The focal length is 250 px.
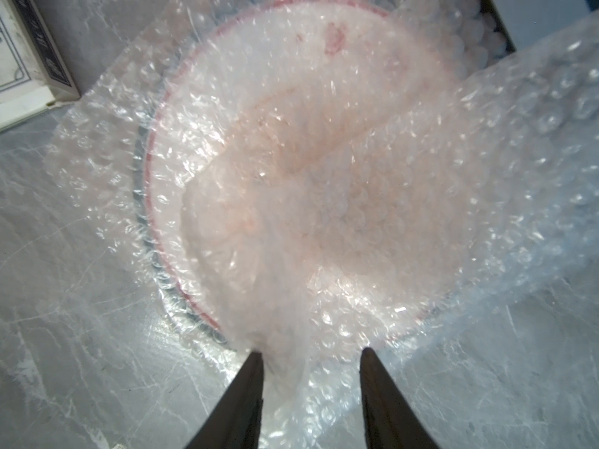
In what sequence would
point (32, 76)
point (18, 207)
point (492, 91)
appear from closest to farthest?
point (492, 91) → point (32, 76) → point (18, 207)

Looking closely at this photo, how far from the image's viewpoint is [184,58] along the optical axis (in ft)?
0.433

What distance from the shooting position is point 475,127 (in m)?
0.098

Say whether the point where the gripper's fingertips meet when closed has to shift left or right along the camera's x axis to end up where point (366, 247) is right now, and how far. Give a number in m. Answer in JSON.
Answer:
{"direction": "right", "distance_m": 0.025}

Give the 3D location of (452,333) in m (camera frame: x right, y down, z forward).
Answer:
(0.102, 0.068, 0.162)

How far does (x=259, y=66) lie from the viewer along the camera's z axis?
0.430 feet

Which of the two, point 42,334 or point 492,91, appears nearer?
point 492,91

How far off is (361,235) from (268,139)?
63 mm

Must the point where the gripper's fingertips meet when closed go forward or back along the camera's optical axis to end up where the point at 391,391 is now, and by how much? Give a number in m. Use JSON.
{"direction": "back", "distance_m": 0.024}

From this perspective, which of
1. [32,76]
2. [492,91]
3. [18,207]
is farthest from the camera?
[18,207]

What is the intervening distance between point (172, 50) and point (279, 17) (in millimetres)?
58

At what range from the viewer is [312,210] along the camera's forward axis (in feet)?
0.380

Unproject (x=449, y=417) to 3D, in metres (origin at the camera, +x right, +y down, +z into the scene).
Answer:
(0.105, 0.126, 0.172)

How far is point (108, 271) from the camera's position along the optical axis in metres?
0.154

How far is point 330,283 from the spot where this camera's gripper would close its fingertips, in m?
0.033

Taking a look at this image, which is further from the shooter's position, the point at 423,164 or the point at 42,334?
the point at 42,334

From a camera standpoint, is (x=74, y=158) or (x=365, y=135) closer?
(x=365, y=135)

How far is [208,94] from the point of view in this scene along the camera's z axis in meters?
0.132

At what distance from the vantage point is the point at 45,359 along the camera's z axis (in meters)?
0.161

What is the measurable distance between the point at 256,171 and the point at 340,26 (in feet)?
0.269

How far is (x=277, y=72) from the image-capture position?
5.17 inches

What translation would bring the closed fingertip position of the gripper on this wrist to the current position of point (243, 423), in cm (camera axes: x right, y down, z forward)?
(-2.1, 0.2, -2.5)

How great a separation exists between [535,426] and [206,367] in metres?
0.235

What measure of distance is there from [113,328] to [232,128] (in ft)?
0.434

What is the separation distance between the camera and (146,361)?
0.163m

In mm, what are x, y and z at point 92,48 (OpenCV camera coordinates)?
(-107, -85, 135)

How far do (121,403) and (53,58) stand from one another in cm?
18.5
